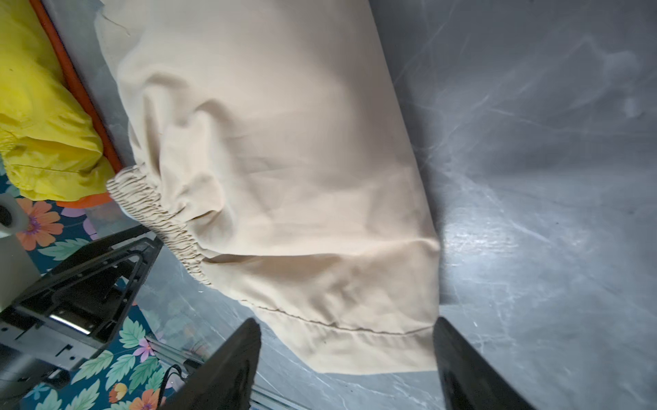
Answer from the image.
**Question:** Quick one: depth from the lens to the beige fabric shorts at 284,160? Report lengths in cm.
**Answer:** 12.7 centimetres

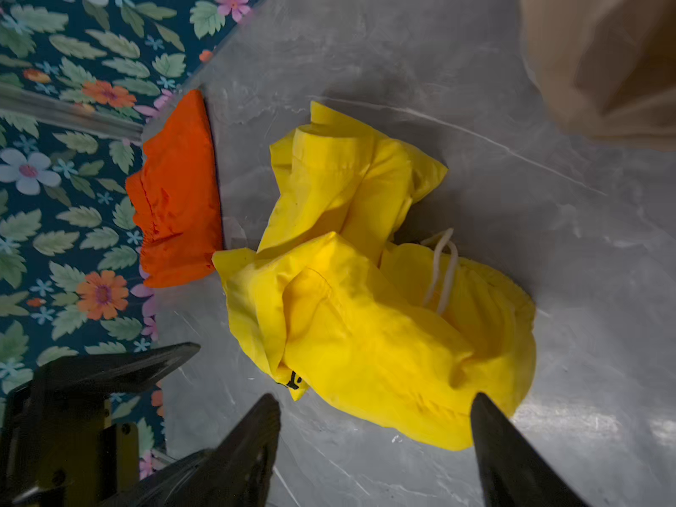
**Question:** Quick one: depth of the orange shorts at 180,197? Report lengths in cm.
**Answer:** 57.9 centimetres

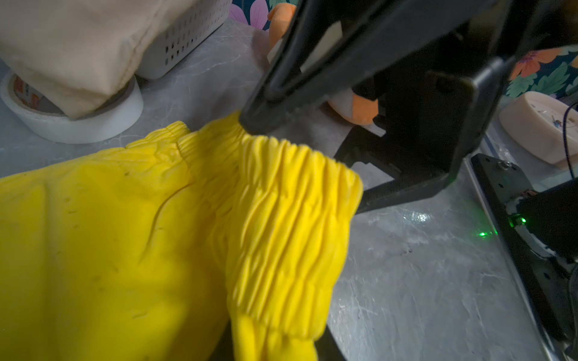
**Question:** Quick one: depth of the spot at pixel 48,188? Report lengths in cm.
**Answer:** 12.7 centimetres

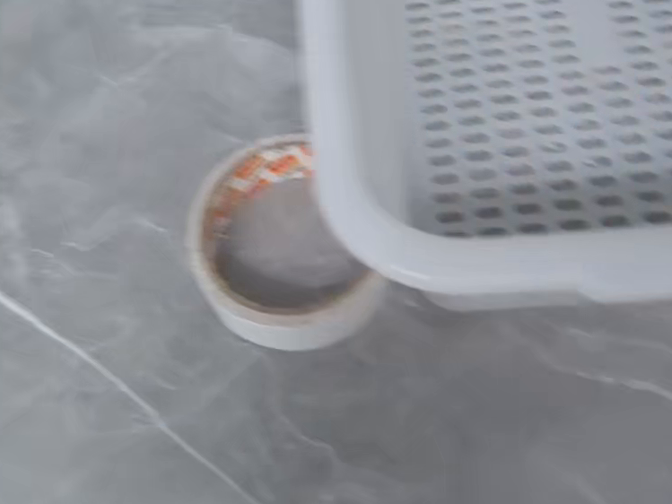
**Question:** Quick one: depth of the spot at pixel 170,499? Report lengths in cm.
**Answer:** 22.7 centimetres

